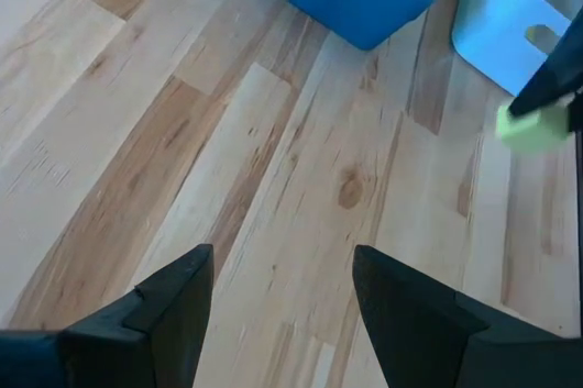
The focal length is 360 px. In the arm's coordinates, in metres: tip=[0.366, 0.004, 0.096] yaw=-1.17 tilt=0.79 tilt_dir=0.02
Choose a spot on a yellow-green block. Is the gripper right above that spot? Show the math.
Yellow-green block: at (535, 132)
Spot straight below the gripper: (210, 298)
Error right in the picture ≈ 0.202 m
Error up in the picture ≈ 0.109 m
Picture right, in the arm's axes = (cos(yaw), sin(yaw)) = (cos(-1.17), sin(-1.17)) = (0.390, -0.921)
Picture up, in the arm's axes = (-sin(yaw), cos(yaw)) = (0.921, 0.390)
Move = error right · picture right + error up · picture up = 0.202 · (0.390, -0.921) + 0.109 · (0.921, 0.390) = (0.179, -0.144) m
Goal = tip + move = (0.366, 0.004) + (0.179, -0.144) = (0.545, -0.140) m
Length of the move = √(0.179² + (-0.144)²) = 0.230 m
Lined up (within 0.02 m)? 0.230 ≥ 0.02, so no
